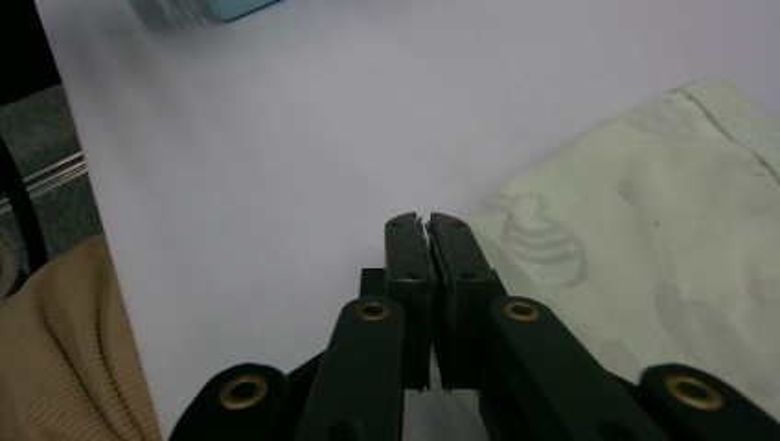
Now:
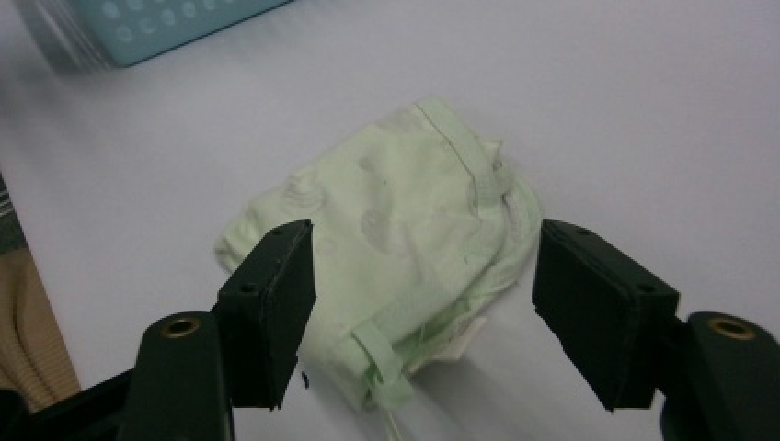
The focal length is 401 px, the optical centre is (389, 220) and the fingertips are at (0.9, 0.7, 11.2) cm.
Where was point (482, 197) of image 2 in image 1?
out of view
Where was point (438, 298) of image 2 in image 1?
out of view
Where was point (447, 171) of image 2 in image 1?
[761, 212]
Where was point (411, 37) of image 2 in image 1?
out of view
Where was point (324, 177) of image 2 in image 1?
[561, 207]
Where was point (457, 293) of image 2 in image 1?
out of view
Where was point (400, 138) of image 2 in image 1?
[673, 149]
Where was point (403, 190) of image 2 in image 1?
[688, 239]
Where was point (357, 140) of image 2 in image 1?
[604, 147]
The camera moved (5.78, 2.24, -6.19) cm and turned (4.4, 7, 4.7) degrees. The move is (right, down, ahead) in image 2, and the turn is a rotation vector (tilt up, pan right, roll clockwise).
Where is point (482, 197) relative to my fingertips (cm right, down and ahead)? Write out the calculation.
In image 1: out of view, so can't triangulate
Depth: about 17.5 cm
Right of the camera = (x - centre x) * depth / focal length = (482 - 389) * 17.5 / 401 = 4.1 cm
Down from the camera = (y - centre y) * depth / focal length = (197 - 220) * 17.5 / 401 = -1.0 cm
Offset = (right, down, depth) - fingertips = (4.1, -1.0, 17.5) - (0.9, 0.7, 11.2) = (3.2, -1.7, 6.3) cm
Between the fingers? no
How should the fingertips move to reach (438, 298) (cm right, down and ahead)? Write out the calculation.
In image 1: out of view, so can't triangulate
Depth: about 14.7 cm
Right of the camera = (x - centre x) * depth / focal length = (438 - 389) * 14.7 / 401 = 1.8 cm
Down from the camera = (y - centre y) * depth / focal length = (298 - 220) * 14.7 / 401 = 2.9 cm
Offset = (right, down, depth) - fingertips = (1.8, 2.9, 14.7) - (0.9, 0.7, 11.2) = (0.9, 2.2, 3.5) cm
Between the fingers? no
